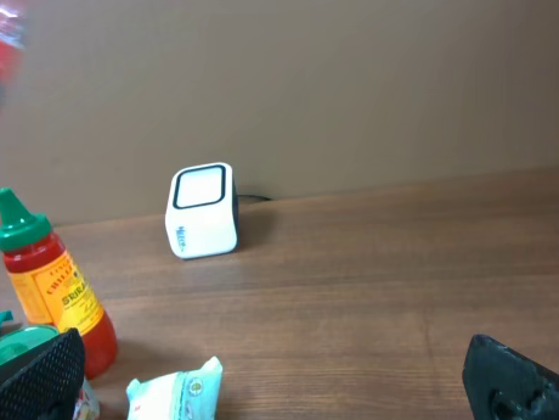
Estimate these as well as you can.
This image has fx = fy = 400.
Prompt: Please tell me the depth of the surface at (113, 300) as seen from the camera. Report lengths in millimetres. Return JSON.
Response: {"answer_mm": 463}

Prompt: Depth reading at the surface at (128, 381), in millimetres? Return JSON.
Response: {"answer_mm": 346}

Prompt: camera to the surface at (221, 246) distance pls
Report lengths in millimetres. Return JSON.
Response: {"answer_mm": 508}

Prompt: Give me the depth of the surface at (378, 365). Report lengths in millimetres. Return JSON.
Response: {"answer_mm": 317}

